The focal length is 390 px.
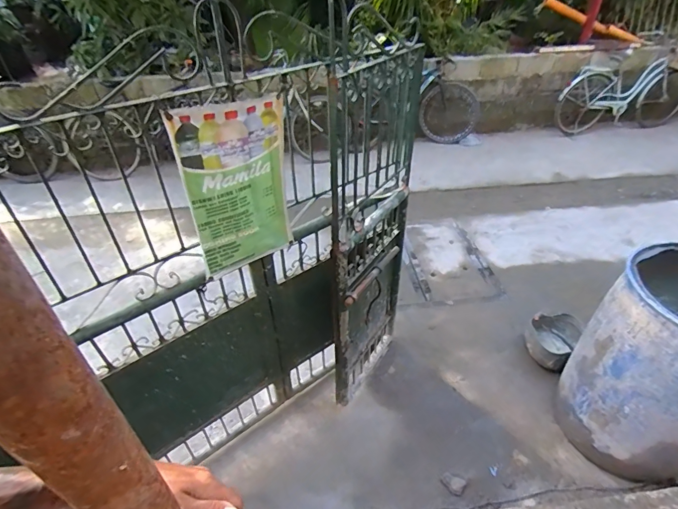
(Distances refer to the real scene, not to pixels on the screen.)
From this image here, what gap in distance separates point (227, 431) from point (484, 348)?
1325 mm

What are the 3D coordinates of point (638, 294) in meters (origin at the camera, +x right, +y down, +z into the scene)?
(0.999, 0.133, 1.292)

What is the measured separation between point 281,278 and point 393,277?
2.033ft

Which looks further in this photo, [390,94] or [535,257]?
[535,257]

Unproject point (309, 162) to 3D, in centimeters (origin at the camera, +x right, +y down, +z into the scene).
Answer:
(-9.7, -30.5, 129.7)

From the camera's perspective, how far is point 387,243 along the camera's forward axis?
5.420 feet

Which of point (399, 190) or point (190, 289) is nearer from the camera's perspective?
point (190, 289)

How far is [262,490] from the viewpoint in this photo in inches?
62.44

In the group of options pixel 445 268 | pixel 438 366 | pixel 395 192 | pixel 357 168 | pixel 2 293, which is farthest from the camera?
pixel 445 268

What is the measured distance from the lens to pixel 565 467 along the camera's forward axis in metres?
1.620

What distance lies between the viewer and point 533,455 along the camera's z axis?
1648 mm

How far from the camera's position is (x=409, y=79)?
128.7cm

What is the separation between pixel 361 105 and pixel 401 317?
1.329m

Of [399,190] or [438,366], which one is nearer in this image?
[399,190]

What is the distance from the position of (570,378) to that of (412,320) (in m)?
0.809

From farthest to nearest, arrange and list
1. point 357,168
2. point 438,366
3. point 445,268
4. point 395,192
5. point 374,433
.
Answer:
1. point 445,268
2. point 438,366
3. point 374,433
4. point 395,192
5. point 357,168

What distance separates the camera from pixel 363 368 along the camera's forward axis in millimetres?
1910

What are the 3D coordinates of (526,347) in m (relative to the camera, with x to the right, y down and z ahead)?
(0.961, 0.476, 1.985)

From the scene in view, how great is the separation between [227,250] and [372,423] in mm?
1098

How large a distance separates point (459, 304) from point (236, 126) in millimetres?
1706

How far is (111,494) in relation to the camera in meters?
0.226

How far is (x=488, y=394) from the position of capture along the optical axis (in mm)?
1838

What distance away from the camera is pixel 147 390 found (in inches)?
51.08
